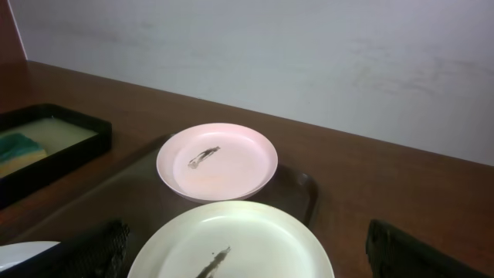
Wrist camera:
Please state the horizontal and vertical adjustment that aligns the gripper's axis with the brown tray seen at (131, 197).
Shift 15.7 cm to the left and 14.5 cm down.
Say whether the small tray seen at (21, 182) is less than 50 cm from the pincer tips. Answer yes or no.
yes
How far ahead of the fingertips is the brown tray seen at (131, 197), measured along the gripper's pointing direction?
20.5 cm in the pointing direction.
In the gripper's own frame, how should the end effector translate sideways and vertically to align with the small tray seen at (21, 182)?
To line the gripper up with the small tray seen at (21, 182) in its own frame, it should move 28.7 cm to the left and 11.3 cm down.
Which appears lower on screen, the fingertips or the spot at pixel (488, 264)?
The spot at pixel (488, 264) is lower in the photo.
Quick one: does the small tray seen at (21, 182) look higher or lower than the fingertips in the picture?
The small tray seen at (21, 182) is higher in the picture.
